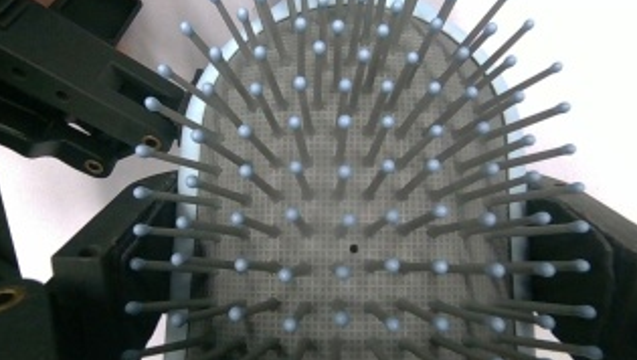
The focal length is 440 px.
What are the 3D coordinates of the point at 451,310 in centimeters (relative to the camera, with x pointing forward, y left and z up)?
(7.7, -2.3, -2.3)

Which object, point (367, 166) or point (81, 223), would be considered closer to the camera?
point (367, 166)

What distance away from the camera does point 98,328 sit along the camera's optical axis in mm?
63

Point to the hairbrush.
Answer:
(346,227)

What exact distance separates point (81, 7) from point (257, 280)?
97 millimetres

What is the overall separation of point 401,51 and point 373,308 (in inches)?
1.99

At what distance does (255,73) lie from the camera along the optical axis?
88 mm

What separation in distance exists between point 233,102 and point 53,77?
0.149 feet

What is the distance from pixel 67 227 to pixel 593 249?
0.161m

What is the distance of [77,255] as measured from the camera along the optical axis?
6.0 cm

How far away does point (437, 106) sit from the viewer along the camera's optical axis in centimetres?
8.6

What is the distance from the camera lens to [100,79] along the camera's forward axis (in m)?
0.104

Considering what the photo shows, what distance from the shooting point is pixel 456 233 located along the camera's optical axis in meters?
0.083

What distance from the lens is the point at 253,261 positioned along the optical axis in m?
0.077

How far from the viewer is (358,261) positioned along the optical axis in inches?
3.12

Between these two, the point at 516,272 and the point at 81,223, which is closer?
the point at 516,272

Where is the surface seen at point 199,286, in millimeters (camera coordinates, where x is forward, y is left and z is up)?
(80, 22, -20)
